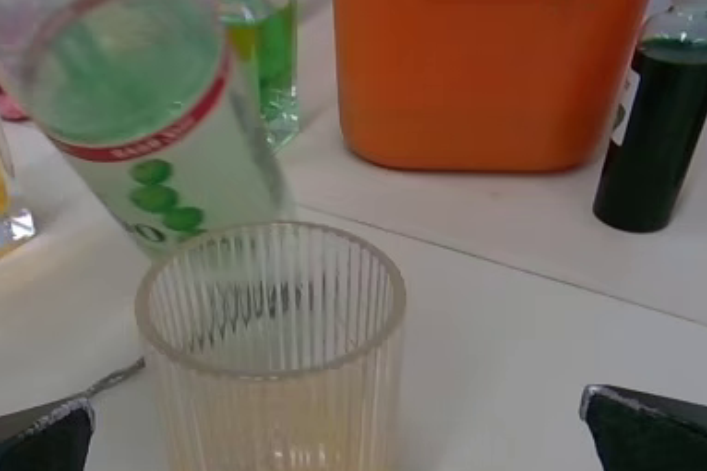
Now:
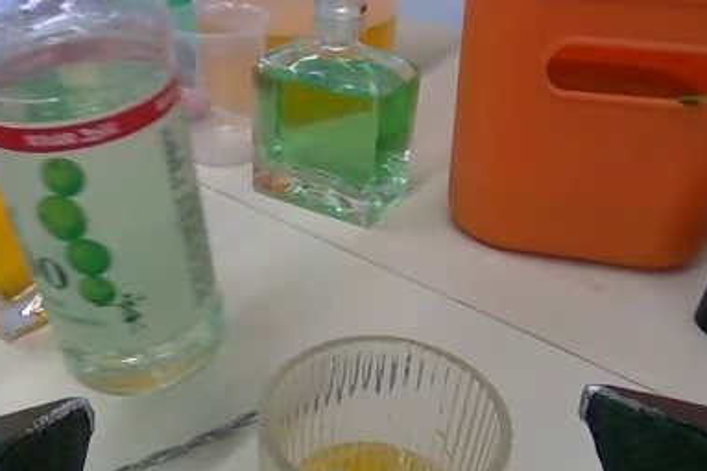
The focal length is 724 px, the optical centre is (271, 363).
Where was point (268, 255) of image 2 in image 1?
hidden
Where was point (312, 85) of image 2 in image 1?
hidden
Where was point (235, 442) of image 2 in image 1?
[141, 382]
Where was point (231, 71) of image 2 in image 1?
hidden
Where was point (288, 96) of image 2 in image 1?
hidden
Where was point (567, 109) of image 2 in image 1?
[442, 11]
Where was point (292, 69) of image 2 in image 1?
hidden
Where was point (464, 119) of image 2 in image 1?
[343, 37]
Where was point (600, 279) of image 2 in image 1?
[499, 186]
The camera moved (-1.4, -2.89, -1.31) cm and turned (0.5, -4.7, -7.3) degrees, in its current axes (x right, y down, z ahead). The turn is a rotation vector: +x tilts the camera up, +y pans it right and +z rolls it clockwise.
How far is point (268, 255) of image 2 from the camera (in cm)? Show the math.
Same point in image 1: hidden, so can't triangulate
Estimated depth ≈ 42.7 cm
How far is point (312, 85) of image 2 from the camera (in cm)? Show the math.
Same point in image 1: hidden, so can't triangulate
Estimated depth ≈ 41.5 cm
